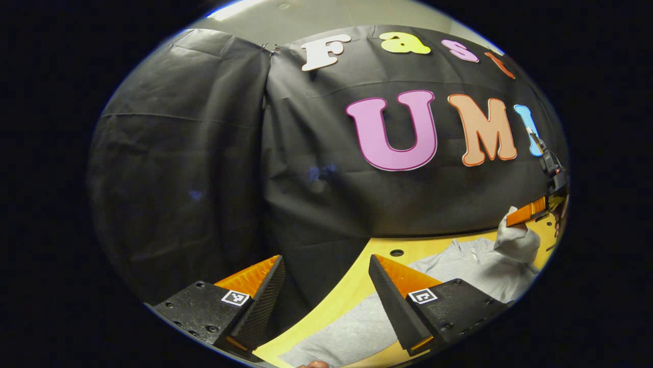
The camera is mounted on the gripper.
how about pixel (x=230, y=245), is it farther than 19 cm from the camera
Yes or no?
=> yes
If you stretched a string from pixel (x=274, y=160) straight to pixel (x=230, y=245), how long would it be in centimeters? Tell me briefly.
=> Around 41.1 cm, point to point.
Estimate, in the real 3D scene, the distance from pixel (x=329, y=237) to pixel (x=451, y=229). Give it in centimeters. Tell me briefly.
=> Approximately 52.6 cm.
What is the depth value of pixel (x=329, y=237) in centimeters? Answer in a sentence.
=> It's 67.1 cm away.
